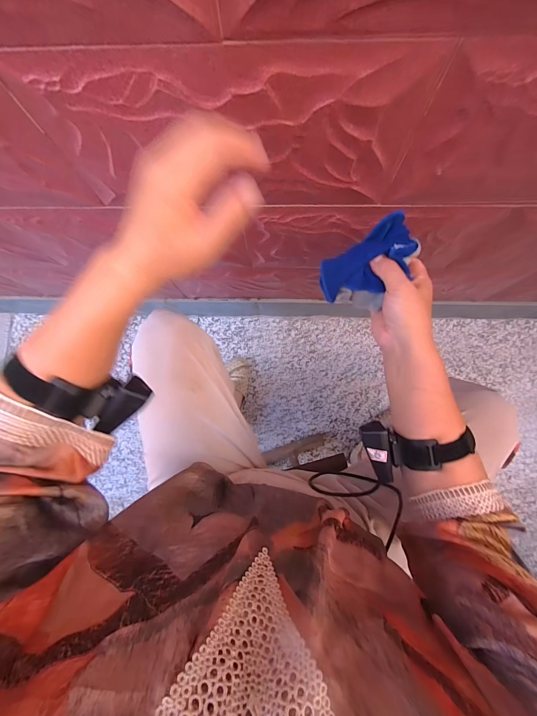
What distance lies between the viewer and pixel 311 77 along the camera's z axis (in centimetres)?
27.0

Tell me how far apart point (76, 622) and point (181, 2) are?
429 mm

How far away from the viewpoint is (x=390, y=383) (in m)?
0.37

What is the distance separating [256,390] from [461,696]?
749mm

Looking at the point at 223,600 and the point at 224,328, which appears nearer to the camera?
the point at 223,600

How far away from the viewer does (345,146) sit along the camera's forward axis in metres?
0.34

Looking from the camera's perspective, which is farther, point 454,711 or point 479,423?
point 479,423

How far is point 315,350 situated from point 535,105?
66.4 centimetres

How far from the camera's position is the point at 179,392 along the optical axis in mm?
454

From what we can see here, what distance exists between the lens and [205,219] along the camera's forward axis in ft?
0.74

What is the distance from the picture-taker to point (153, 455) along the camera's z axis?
0.47 meters

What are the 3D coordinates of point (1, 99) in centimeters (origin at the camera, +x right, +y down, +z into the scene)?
(-25.3, -24.5, 29.0)

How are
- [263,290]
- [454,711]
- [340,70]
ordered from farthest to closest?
1. [263,290]
2. [340,70]
3. [454,711]

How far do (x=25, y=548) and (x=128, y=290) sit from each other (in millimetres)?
199

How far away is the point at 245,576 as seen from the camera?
223mm

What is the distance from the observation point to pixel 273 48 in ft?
0.82

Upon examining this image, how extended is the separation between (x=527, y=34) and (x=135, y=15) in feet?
0.98

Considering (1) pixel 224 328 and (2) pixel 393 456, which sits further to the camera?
(1) pixel 224 328

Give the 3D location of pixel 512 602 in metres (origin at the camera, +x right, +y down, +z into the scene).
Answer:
(0.183, 0.184, 0.230)

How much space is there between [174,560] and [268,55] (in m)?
0.41

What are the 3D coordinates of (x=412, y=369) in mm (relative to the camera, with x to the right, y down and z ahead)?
(160, 13, 341)

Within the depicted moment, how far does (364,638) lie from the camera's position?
0.19 meters

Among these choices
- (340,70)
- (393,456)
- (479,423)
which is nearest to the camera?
(340,70)
